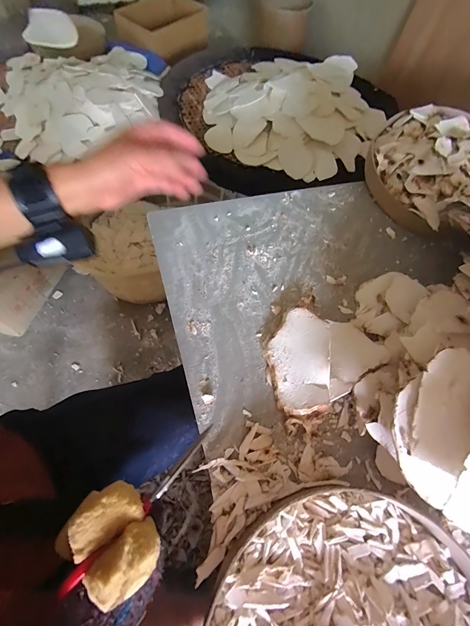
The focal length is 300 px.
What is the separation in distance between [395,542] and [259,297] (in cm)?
34.5

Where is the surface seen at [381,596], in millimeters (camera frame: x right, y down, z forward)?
(148, 288, 305)

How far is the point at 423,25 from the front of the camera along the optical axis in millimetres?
1170

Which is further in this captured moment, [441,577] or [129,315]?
[129,315]

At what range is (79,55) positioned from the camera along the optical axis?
123.4 centimetres

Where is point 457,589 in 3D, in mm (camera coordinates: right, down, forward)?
(239, 298, 323)

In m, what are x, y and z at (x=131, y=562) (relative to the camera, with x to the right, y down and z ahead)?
(-0.083, 0.200, 0.241)

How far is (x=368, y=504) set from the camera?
350 millimetres

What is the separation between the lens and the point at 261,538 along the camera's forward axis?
1.030ft

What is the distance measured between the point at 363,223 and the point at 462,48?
1202 millimetres

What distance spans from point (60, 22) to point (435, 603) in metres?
0.978

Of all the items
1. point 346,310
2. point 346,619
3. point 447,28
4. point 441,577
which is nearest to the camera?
point 346,619

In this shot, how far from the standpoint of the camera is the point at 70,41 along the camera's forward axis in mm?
531

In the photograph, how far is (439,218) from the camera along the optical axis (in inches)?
20.69

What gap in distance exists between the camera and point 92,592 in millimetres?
229

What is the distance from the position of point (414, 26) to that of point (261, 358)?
1564 mm

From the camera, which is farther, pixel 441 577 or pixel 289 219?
pixel 289 219

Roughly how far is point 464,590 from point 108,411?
0.498 m

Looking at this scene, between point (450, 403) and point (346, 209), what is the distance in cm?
39.2

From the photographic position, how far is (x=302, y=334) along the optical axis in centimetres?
43.9

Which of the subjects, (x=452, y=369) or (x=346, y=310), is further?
(x=346, y=310)

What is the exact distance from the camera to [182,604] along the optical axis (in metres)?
0.411

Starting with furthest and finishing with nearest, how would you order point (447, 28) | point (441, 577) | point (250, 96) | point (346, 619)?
point (447, 28) → point (250, 96) → point (441, 577) → point (346, 619)
